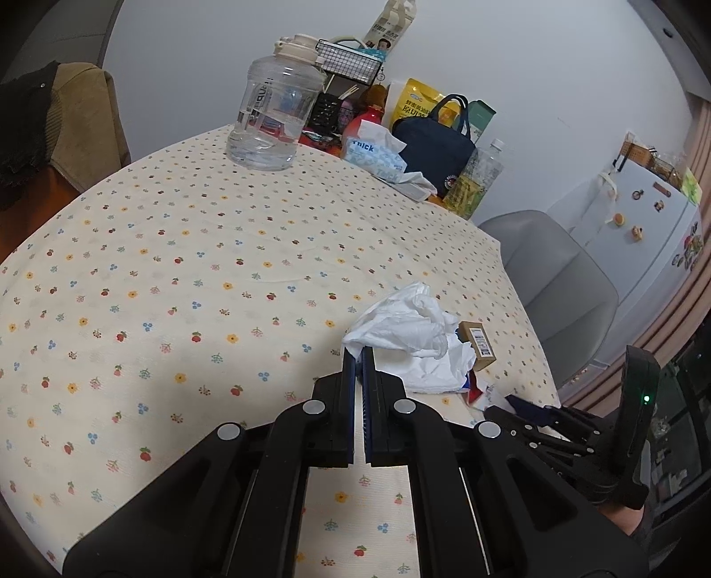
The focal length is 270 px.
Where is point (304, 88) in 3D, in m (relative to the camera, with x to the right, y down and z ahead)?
(-0.074, -0.286, 0.318)

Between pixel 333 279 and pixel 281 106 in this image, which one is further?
pixel 281 106

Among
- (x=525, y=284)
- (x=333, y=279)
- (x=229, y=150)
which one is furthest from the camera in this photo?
(x=525, y=284)

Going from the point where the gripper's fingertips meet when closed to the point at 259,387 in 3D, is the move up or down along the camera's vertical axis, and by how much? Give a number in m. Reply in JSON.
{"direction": "down", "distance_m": 0.030}

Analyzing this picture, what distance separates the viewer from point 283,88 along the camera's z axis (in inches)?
12.02

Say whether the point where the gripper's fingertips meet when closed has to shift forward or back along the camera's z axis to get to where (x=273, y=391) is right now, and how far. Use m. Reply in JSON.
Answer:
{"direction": "forward", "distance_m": 0.029}

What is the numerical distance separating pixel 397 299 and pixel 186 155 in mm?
398

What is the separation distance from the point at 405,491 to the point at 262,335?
148mm

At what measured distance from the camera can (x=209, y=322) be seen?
173 mm

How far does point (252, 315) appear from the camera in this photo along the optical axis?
195 mm

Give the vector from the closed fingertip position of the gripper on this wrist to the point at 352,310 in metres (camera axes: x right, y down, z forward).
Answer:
(-0.002, -0.012, 0.114)

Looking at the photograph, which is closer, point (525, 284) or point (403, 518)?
point (403, 518)

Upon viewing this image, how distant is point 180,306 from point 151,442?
3.99 inches

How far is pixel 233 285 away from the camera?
0.207 meters

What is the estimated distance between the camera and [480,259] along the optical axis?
0.489m

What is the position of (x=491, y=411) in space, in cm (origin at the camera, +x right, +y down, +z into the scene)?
(12.3, 11.5, 20.6)

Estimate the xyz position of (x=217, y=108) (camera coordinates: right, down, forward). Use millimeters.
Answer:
(-554, -711, 832)

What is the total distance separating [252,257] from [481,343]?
0.233 meters

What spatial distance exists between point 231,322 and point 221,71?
111.3 centimetres

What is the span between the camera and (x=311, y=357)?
0.191 meters

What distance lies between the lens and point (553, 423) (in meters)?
0.181

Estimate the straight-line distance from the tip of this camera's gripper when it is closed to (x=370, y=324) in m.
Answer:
0.025

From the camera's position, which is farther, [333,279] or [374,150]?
[374,150]

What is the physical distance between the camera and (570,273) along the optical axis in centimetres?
56.4

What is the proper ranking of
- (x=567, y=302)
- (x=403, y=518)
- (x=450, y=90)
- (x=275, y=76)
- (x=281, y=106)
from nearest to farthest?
1. (x=403, y=518)
2. (x=275, y=76)
3. (x=281, y=106)
4. (x=567, y=302)
5. (x=450, y=90)

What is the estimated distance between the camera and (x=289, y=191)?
363 millimetres

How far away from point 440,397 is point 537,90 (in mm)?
1191
